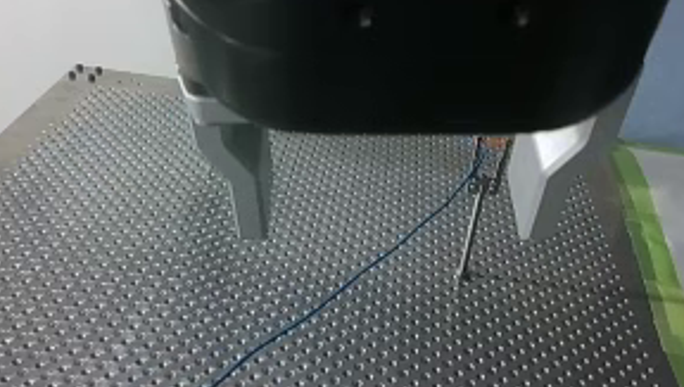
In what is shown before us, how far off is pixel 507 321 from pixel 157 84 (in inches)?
25.88

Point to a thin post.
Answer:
[469, 231]

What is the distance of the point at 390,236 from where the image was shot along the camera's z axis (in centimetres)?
82.4

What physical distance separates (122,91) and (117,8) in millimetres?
568

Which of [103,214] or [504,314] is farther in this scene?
[103,214]

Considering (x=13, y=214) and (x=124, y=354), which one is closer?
(x=124, y=354)

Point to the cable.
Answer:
[302,319]

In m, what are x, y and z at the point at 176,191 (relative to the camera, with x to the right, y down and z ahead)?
(-0.196, -0.003, 0.857)

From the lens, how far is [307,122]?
0.323 ft

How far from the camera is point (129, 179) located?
87.1 centimetres

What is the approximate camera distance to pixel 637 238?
86.7 centimetres

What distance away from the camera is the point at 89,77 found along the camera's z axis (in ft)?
3.611

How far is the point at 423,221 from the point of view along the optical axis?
2.797 ft

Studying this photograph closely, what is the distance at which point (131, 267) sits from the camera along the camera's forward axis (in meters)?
0.733

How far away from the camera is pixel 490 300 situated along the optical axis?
74.2cm

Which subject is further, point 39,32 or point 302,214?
point 39,32

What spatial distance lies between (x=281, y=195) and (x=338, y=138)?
0.172 meters

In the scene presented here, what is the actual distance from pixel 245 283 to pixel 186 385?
0.144 metres

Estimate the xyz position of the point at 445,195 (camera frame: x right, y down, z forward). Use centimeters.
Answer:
(13.0, 0.3, 90.9)
